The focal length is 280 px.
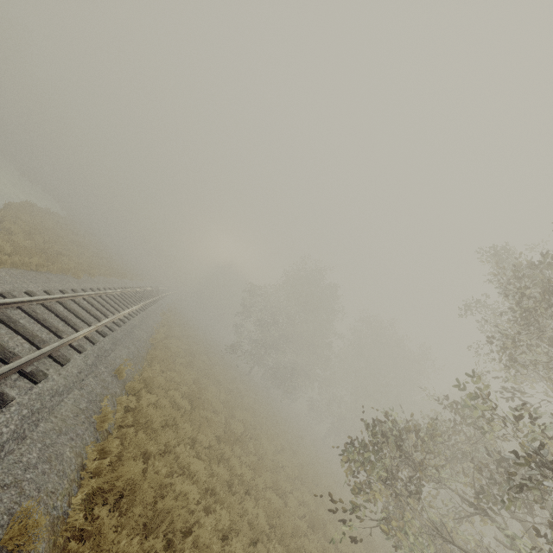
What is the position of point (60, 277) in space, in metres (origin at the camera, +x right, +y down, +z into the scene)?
(-9.87, 0.06, 12.66)

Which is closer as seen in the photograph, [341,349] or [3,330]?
[3,330]

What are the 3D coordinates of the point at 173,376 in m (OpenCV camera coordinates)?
(-4.78, 4.62, 12.80)

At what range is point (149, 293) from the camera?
31.7 m

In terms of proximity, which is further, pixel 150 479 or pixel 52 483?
pixel 150 479

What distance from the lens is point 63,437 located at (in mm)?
4941

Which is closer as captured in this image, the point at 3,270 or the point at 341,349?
the point at 3,270

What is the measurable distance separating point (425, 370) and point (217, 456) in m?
34.9

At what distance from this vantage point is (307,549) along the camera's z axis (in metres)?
8.43

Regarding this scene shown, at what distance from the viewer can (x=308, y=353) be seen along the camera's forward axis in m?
34.3

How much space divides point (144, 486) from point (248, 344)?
30674mm

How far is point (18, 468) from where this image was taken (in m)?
3.88

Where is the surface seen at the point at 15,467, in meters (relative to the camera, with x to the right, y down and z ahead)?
(-3.64, 2.67, 3.86)

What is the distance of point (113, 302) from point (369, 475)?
14.5m

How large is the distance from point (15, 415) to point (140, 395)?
16.8 ft

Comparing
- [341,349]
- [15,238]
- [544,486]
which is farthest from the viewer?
[341,349]

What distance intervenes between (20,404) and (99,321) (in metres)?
6.90

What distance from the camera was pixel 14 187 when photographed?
30.6 metres

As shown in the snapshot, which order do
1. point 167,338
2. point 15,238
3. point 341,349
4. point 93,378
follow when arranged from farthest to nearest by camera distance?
point 341,349 → point 167,338 → point 15,238 → point 93,378

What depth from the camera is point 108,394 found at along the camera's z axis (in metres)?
7.31
